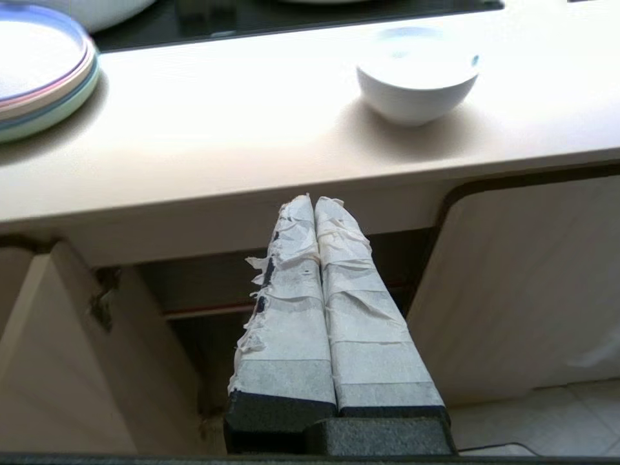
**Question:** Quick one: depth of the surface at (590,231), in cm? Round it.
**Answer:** 52 centimetres

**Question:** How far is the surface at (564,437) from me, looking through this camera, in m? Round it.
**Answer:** 1.08 metres

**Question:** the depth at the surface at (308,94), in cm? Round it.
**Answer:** 47 centimetres

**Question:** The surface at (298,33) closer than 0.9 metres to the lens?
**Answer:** yes

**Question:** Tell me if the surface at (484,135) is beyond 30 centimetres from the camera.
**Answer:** yes

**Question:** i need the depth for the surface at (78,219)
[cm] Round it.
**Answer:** 36 centimetres

